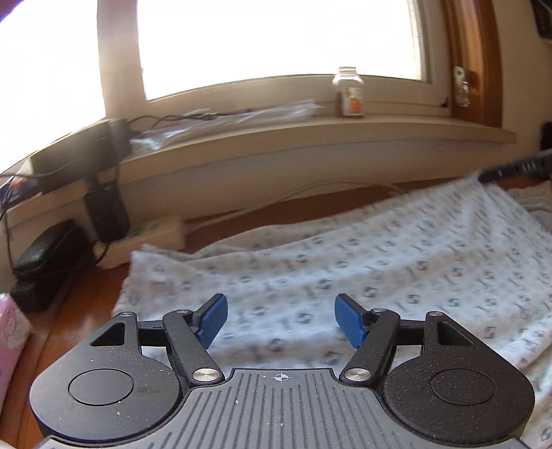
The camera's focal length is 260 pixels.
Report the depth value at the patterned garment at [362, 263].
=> 22.0 cm
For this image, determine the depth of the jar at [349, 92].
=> 34.3 cm
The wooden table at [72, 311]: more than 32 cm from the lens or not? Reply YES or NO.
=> NO
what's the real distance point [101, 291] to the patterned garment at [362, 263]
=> 27.4 cm
